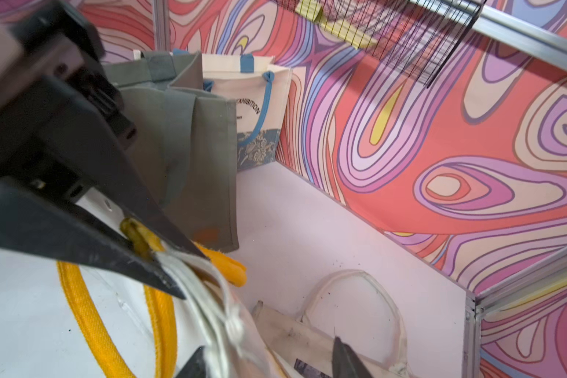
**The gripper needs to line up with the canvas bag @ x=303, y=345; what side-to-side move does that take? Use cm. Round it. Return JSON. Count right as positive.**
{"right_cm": 5}

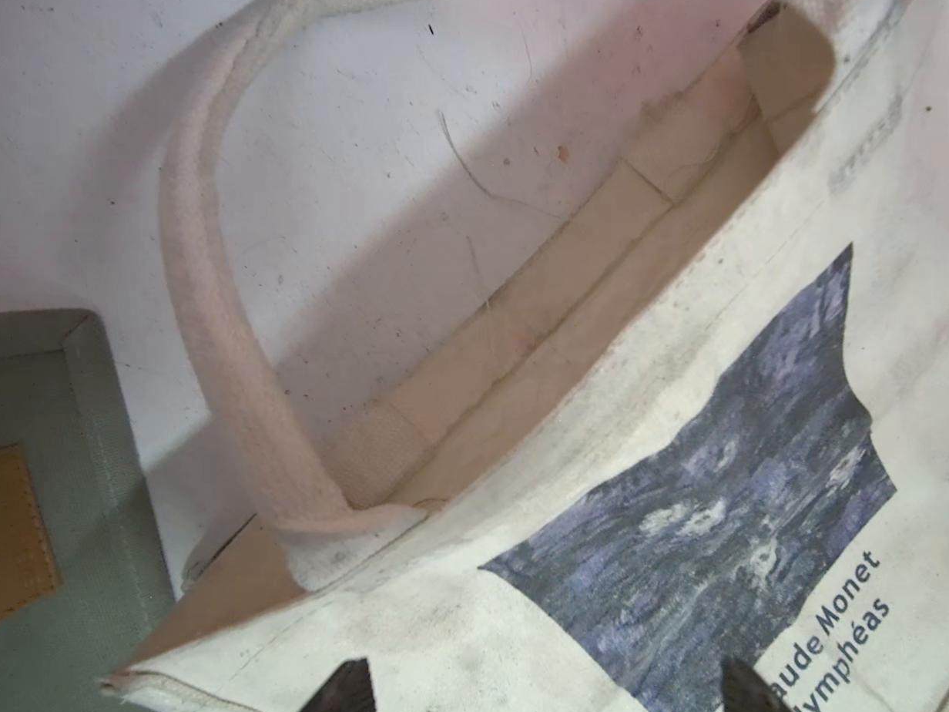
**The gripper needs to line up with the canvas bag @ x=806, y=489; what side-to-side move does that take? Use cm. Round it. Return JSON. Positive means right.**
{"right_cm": 14}

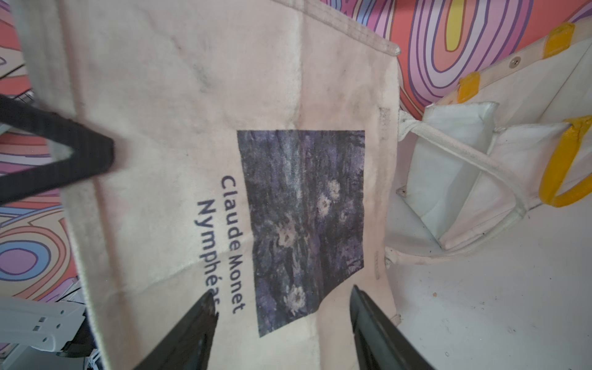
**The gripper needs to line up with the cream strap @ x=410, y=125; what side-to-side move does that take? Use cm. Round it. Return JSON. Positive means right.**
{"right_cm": 14}

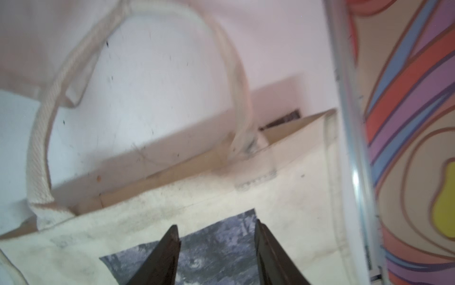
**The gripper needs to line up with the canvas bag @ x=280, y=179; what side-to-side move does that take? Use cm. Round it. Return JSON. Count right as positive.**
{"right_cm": 6}

